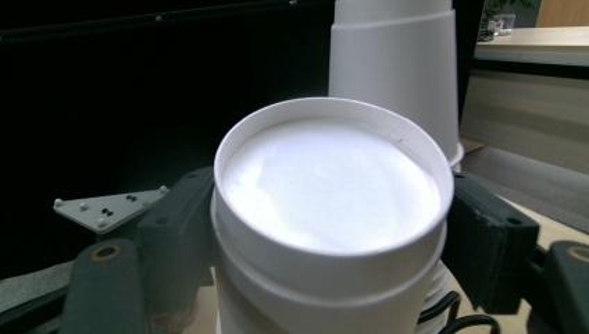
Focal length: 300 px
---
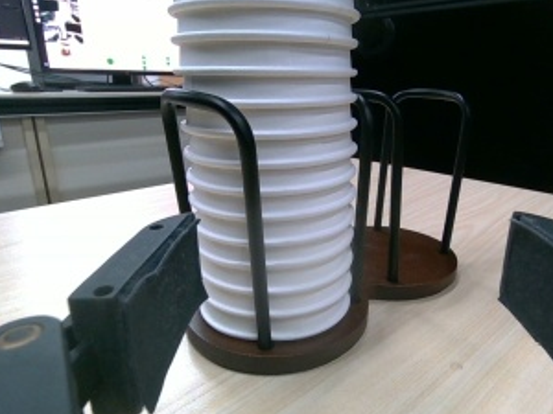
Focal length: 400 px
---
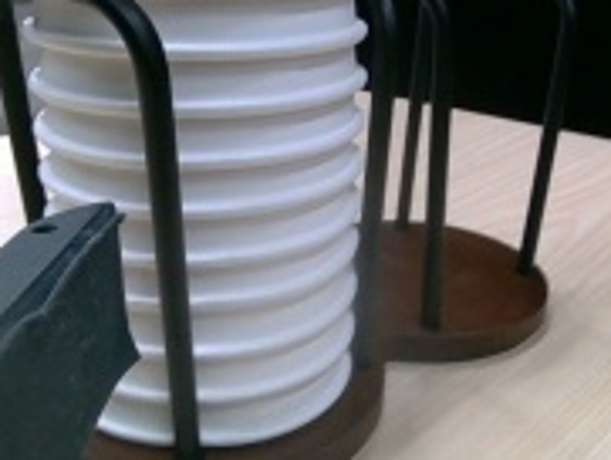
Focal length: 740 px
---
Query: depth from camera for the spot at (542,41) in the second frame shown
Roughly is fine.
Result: ~74 cm
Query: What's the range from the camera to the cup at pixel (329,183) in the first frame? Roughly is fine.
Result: ~8 cm
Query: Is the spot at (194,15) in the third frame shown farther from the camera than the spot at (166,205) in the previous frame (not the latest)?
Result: no
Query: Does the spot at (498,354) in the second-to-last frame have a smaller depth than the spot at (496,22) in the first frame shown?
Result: yes
